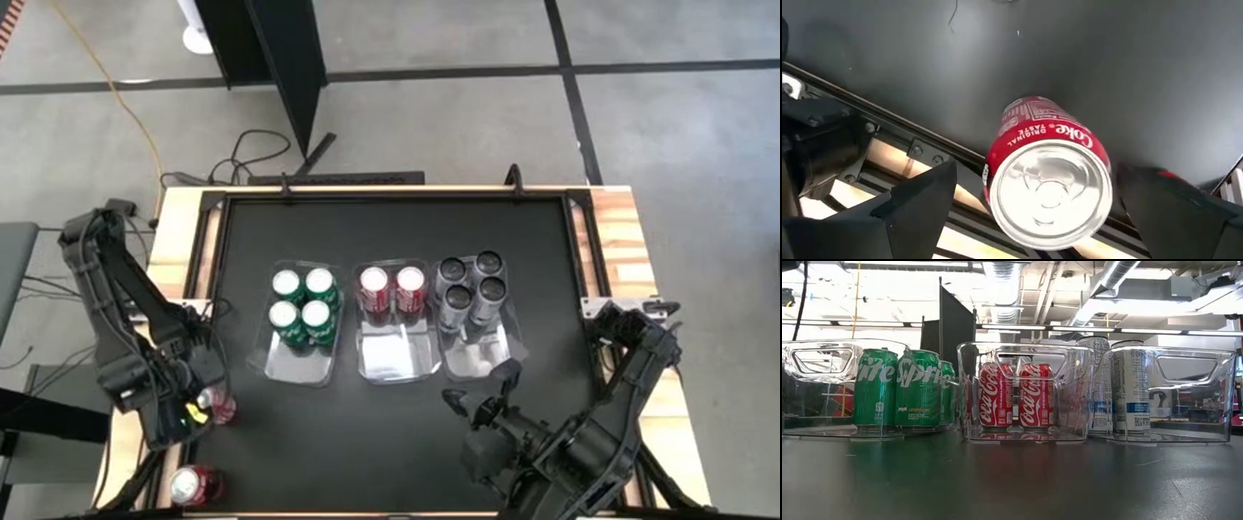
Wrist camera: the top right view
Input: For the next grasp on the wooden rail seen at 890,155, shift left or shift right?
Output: left
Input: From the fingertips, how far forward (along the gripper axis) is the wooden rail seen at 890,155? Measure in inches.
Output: 4.2 inches
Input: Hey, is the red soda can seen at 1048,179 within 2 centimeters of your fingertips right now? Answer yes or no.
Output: yes
